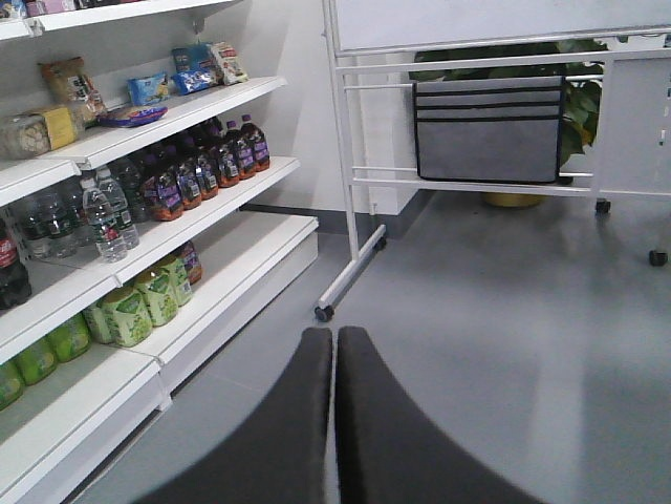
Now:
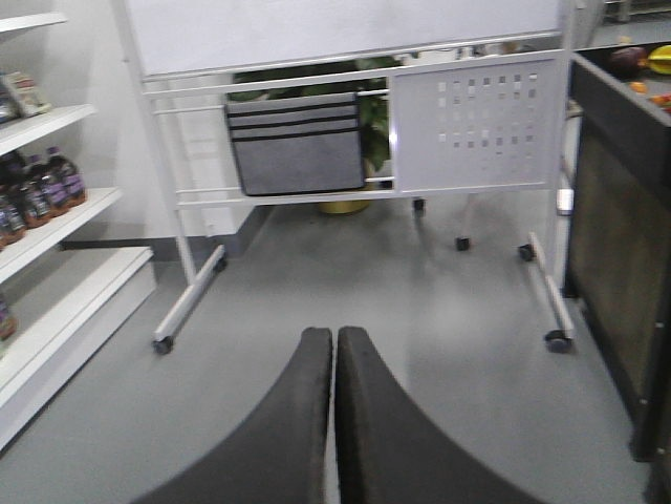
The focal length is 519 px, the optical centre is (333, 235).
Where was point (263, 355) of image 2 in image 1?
[420, 341]
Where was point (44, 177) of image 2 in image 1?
[238, 142]
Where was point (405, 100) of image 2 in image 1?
[622, 88]
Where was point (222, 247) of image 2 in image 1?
[384, 226]
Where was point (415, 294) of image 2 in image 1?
[594, 306]
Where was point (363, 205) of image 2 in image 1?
[535, 200]
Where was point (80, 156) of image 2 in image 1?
[266, 126]
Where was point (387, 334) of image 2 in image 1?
[558, 344]
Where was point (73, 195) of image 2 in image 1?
[259, 162]
